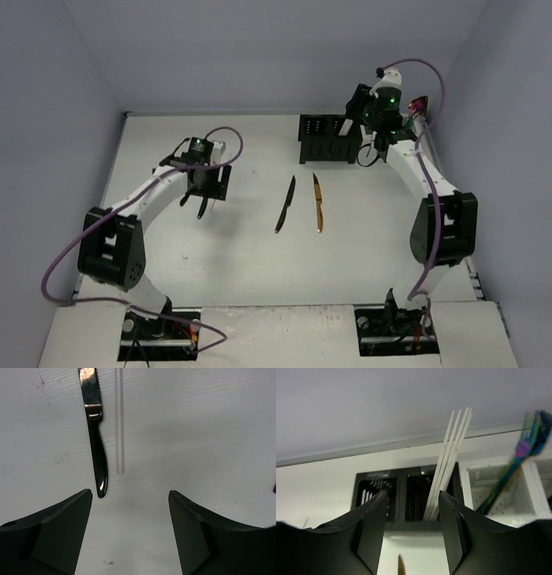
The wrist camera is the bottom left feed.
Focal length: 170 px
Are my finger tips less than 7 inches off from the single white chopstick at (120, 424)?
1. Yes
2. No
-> 1.
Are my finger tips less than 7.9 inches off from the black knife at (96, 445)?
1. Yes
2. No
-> 1.
